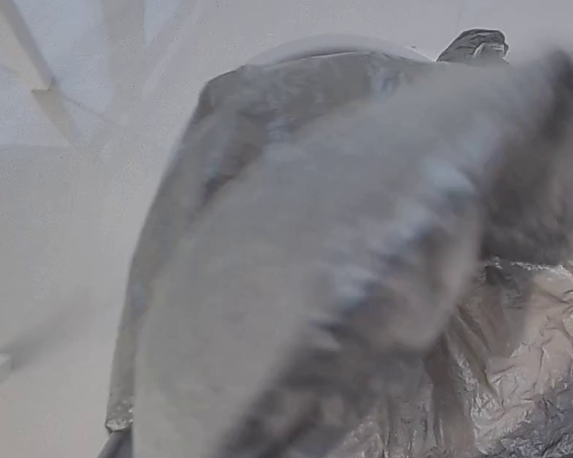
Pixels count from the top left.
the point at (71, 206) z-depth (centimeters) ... 35.3
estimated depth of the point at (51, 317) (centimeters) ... 33.6
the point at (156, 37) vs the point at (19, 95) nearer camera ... point at (19, 95)
